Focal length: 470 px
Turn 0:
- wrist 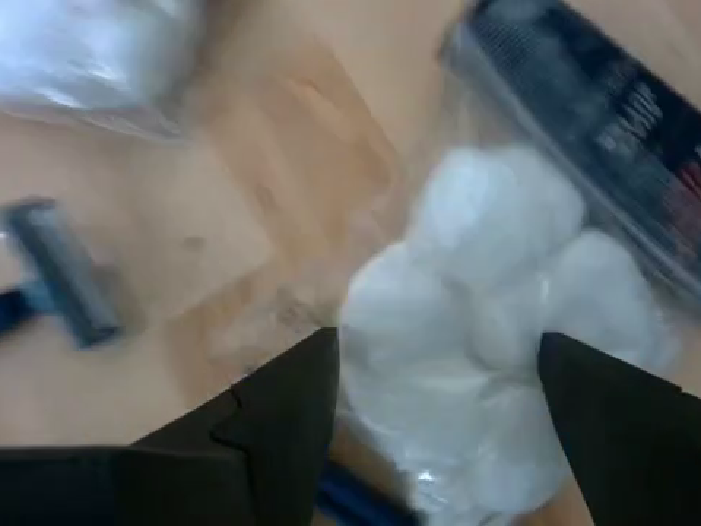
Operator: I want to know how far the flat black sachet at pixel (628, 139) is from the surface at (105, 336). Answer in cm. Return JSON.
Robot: {"answer_cm": 14.2}
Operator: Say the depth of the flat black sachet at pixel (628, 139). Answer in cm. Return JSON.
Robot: {"answer_cm": 10.8}
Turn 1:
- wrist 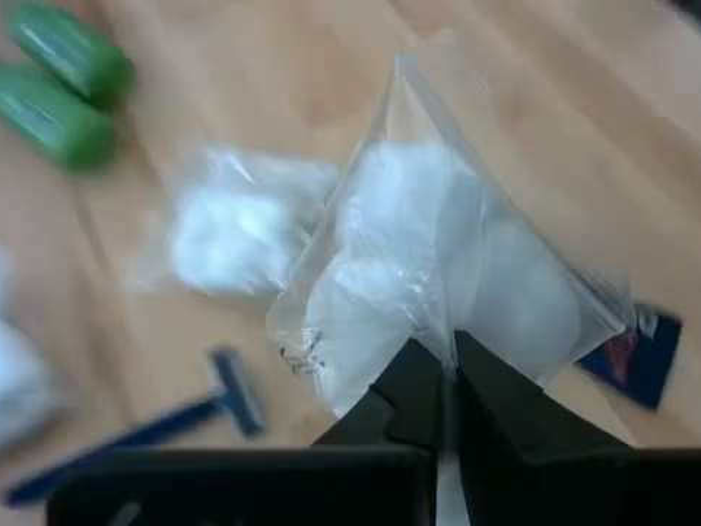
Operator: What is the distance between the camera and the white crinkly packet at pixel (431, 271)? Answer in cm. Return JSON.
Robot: {"answer_cm": 10.6}
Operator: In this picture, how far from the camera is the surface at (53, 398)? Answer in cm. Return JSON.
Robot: {"answer_cm": 22.7}
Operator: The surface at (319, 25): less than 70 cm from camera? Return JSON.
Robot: {"answer": true}
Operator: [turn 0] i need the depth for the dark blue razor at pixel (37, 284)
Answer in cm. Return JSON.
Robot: {"answer_cm": 13.1}
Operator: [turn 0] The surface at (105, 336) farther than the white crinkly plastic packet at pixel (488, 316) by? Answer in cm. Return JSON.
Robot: {"answer_cm": 2.2}
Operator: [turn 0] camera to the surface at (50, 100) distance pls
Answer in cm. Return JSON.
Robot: {"answer_cm": 12.5}
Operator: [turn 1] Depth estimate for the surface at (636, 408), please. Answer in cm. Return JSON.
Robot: {"answer_cm": 18.4}
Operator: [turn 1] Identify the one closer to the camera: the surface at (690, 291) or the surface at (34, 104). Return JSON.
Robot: {"answer": "surface at (690, 291)"}
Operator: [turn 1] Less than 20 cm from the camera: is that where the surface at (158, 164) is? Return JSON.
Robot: {"answer": false}
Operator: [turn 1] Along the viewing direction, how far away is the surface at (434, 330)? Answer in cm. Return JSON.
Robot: {"answer_cm": 9.8}
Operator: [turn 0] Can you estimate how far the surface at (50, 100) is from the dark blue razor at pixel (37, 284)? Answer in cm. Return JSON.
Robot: {"answer_cm": 4.7}
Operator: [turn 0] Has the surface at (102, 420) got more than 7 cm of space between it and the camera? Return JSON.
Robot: {"answer": true}
